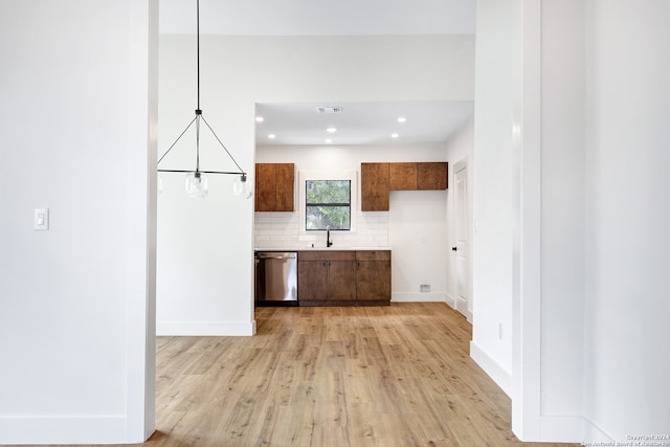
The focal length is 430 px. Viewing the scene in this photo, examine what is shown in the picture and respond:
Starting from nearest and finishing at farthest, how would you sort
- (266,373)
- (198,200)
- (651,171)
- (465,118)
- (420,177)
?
(651,171), (266,373), (198,200), (465,118), (420,177)

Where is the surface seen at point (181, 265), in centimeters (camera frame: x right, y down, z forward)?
(-160, 44, 448)

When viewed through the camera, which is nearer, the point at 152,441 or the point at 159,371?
the point at 152,441

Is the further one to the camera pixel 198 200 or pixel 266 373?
pixel 198 200

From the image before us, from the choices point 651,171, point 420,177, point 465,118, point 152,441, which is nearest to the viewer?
point 651,171

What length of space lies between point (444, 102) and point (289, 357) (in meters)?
3.03

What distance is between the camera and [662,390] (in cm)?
162

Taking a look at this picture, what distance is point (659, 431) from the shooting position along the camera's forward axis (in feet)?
5.40

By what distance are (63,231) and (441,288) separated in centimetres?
568

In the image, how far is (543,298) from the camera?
2137 millimetres

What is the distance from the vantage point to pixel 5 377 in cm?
214

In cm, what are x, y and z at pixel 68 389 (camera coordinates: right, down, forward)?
(-133, 83, 214)

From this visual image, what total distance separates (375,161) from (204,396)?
4942 mm

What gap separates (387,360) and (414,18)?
317 centimetres

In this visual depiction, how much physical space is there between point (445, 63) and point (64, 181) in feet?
12.3

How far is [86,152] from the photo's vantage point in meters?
2.18

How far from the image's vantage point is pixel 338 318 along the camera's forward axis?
542 centimetres

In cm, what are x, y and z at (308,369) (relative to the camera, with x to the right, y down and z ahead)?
(-21, 113, 332)

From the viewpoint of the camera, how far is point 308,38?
14.8 feet

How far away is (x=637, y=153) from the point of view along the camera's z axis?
5.77 ft

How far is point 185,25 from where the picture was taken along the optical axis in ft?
14.1

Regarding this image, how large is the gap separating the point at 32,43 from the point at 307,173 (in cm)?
494

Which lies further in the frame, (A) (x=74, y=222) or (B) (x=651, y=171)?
(A) (x=74, y=222)
